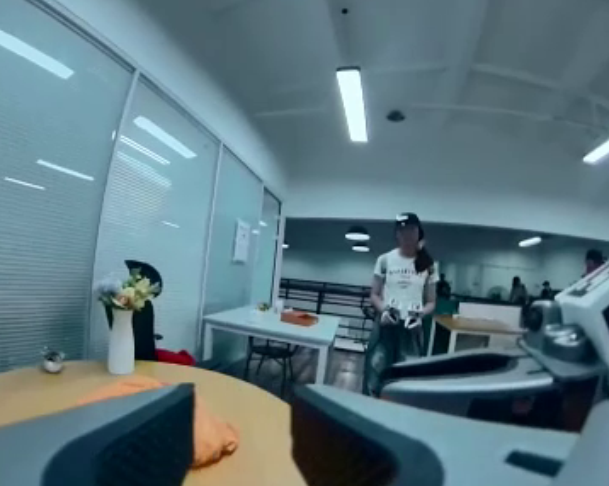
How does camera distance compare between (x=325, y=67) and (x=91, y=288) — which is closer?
(x=91, y=288)

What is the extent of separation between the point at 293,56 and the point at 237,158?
1326 mm

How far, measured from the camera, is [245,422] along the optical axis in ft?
1.881

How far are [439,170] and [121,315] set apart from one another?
4424mm

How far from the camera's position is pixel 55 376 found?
504 mm

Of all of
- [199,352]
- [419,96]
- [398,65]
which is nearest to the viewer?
[199,352]

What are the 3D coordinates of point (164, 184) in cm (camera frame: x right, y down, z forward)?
(-97.8, -43.5, 162.5)

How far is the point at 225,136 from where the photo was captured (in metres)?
2.415

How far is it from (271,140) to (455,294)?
12.722 ft

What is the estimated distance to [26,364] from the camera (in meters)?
0.675

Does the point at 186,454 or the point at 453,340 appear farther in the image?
the point at 453,340

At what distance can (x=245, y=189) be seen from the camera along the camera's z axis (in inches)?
115.05

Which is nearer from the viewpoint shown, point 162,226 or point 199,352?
point 162,226

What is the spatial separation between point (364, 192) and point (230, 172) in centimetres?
232.9

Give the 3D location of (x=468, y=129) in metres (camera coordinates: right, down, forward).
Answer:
(2.693, -1.811, 3.819)

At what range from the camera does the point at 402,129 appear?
3991 mm

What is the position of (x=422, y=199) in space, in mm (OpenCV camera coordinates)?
(1831, -671, 3929)

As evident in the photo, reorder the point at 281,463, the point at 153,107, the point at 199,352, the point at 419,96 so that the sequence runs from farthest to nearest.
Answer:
the point at 419,96, the point at 199,352, the point at 153,107, the point at 281,463

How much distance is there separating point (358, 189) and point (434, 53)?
218.0 cm

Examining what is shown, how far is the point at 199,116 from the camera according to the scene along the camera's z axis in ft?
6.385

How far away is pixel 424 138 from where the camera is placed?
397.0 cm

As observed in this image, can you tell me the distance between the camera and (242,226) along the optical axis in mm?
2880

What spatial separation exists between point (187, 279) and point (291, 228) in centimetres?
301.3
